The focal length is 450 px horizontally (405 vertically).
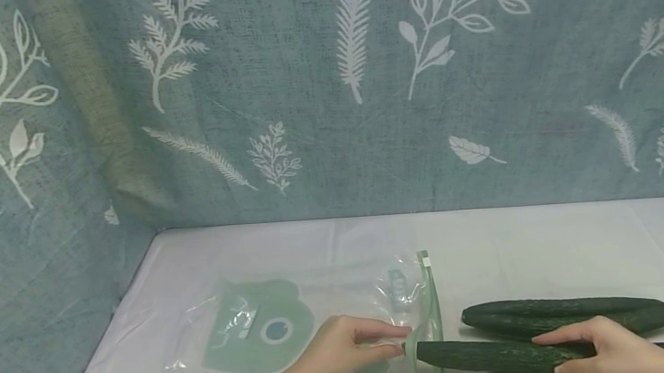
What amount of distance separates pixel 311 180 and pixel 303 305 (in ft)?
0.70

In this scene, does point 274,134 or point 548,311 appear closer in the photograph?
point 548,311

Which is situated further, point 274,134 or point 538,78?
point 274,134

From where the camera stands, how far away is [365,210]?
2.514ft

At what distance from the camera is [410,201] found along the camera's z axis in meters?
0.75

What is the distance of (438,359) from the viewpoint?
494 millimetres

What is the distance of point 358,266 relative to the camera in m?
0.69

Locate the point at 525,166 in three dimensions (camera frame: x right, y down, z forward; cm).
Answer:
(31.0, -3.6, 68.2)

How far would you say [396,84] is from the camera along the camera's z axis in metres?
0.59

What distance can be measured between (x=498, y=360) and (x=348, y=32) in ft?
1.48

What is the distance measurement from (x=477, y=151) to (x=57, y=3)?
0.56 metres

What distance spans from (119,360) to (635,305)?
67.1cm

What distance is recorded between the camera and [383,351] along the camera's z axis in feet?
1.59

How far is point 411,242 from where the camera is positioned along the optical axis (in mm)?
718

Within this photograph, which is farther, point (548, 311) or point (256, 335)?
point (256, 335)

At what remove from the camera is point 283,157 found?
68.5 cm

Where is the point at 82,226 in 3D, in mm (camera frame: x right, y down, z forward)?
(-288, 52, 568)

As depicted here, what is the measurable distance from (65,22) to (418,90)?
419 mm

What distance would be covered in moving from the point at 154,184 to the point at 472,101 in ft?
1.60

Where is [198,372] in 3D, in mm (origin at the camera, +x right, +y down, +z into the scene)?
(-164, 257, 577)

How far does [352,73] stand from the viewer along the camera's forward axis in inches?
22.45
